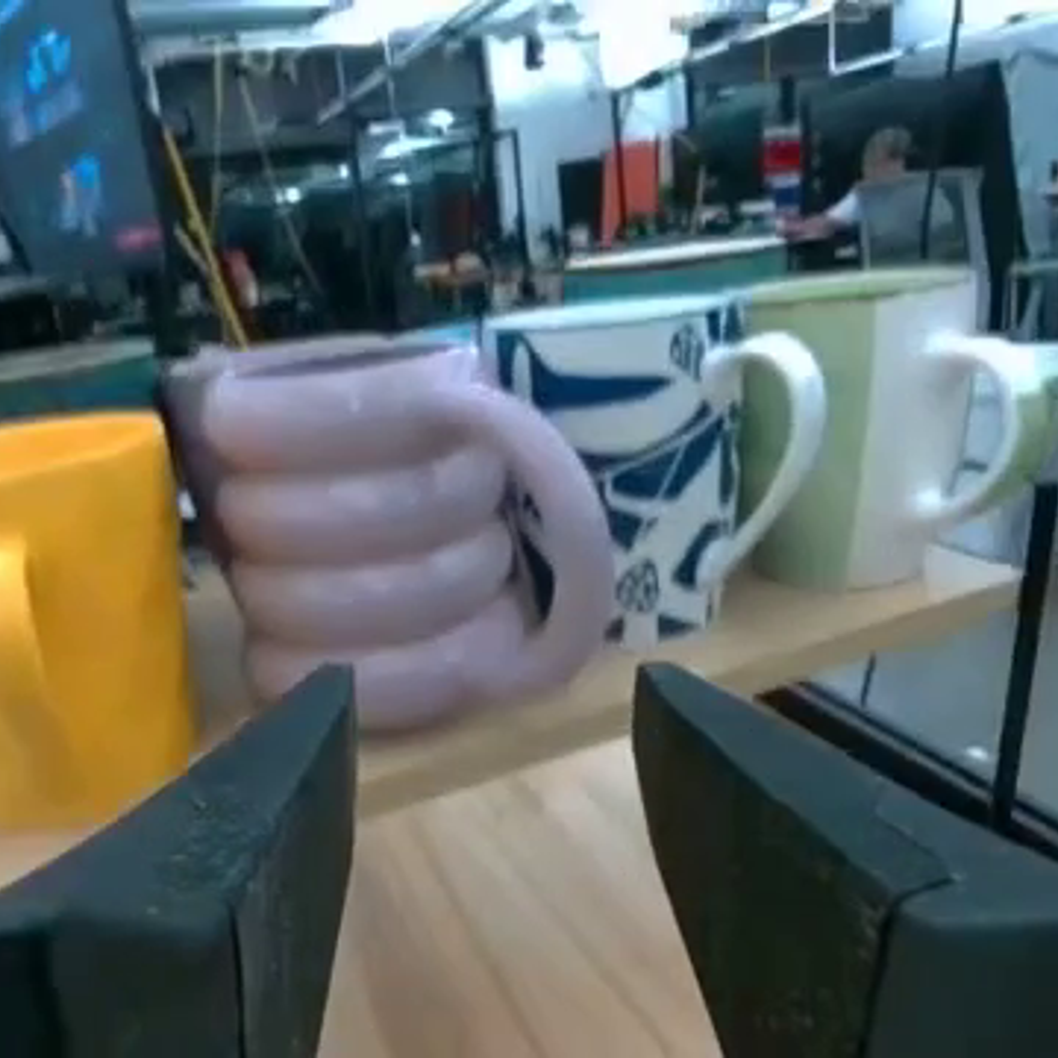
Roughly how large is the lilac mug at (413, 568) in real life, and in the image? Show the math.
Physical span: about 12.2 cm
Opposite edges: (352, 339), (452, 713)
Span in the image = sqrt((452 - 352)^2 + (713 - 339)^2) = 387 px
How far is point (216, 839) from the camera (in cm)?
6.5
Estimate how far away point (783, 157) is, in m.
3.971
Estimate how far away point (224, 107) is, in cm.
468.6
